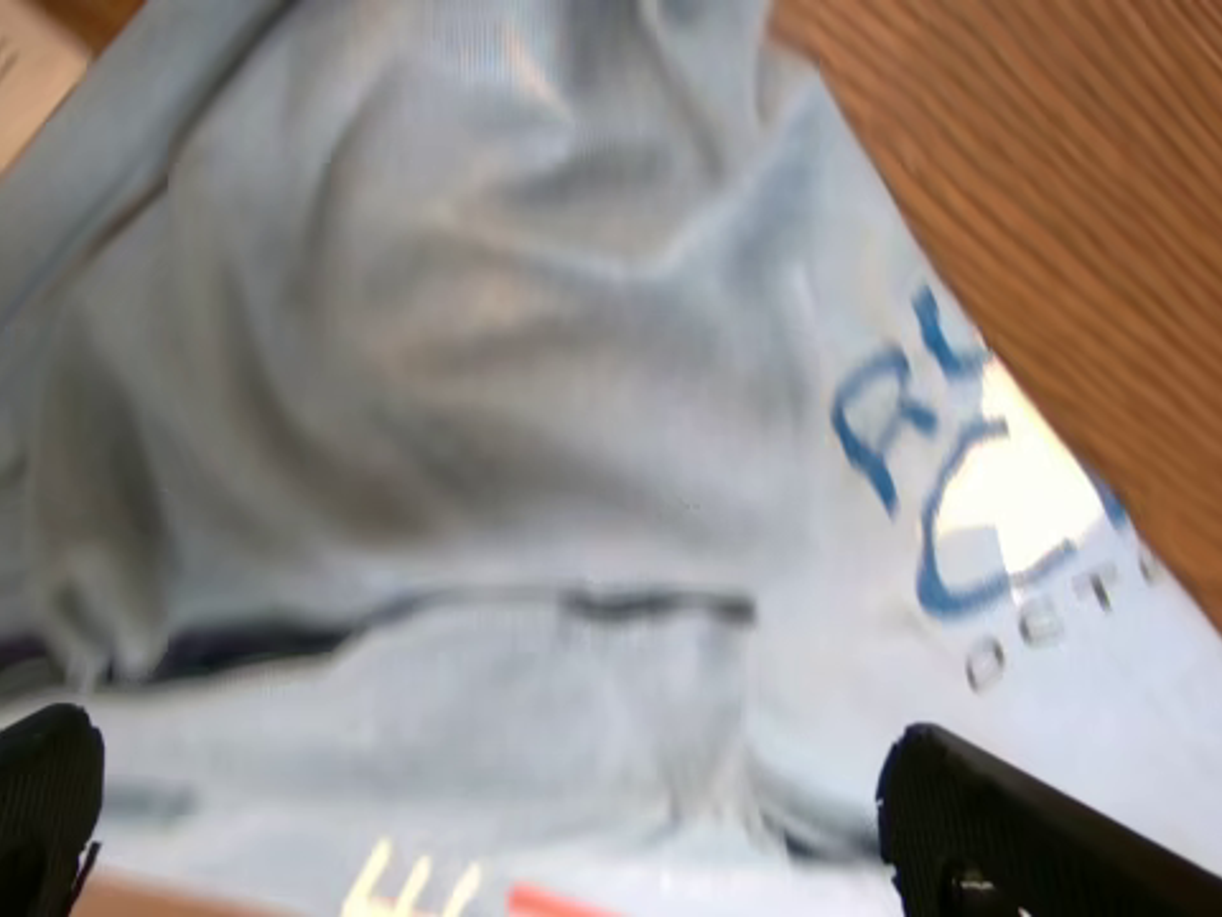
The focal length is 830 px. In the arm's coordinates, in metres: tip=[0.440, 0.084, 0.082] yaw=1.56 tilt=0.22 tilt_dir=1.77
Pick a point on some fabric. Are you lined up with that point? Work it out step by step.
Fabric: pixel (428, 434)
Going straight down, the gripper lands at: (404, 453)
Gap right in the picture ≈ 0.006 m
Gap up in the picture ≈ 0.004 m
Picture right, in the arm's axes = (cos(yaw), sin(yaw)) = (cos(1.56), sin(1.56)) = (0.011, 1.000)
Picture up, in the arm's axes = (-sin(yaw), cos(yaw)) = (-1.000, 0.011)
Move = gap right × picture right + gap up × picture up = 0.006 × (0.011, 1.000) + 0.004 × (-1.000, 0.011) = (-0.004, 0.006) m
Target = tip + move = (0.440, 0.084) + (-0.004, 0.006) = (0.436, 0.090) m
Distance to move = √((-0.004)² + 0.006²) = 0.007 m
Lined up (within 0.02 m)? 0.007 < 0.02, so yes
